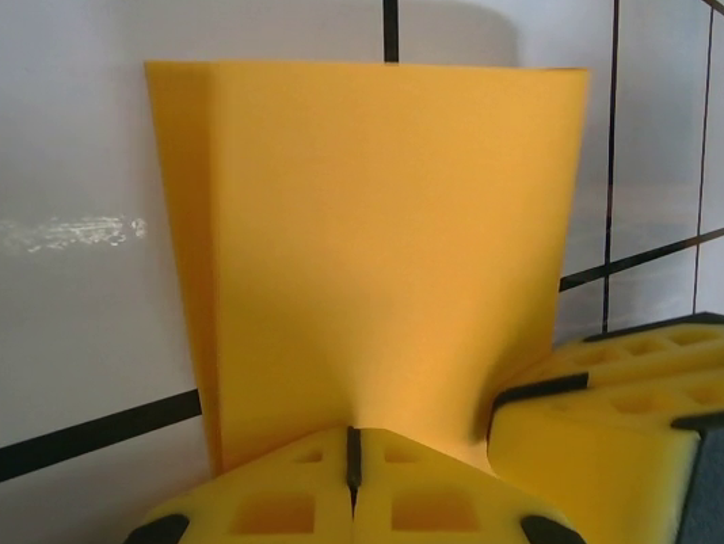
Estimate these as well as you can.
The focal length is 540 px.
Q: distance between the spot at [240, 506] and the spot at [579, 261]? Give it in inches. Just the number. 5
Give me the depth of the spot at [579, 261]. Give it in inches. Just the number. 6
How far away does the spot at [324, 430] sit from the point where this was shot? Give it in inches. Just the number. 3
Say whether the spot at [129, 151] is located less than 1 in from the camera that shot this. No
Work out how far the spot at [240, 506] is from the camera's viewpoint. Give it in inches. Just the number. 3
need distance the spot at [129, 151] to the spot at [370, 390]
Give it in inches. Just the number. 2
What is the direct line distance between the spot at [616, 270] and the spot at [53, 304]? Give it in inches. Just the number. 7
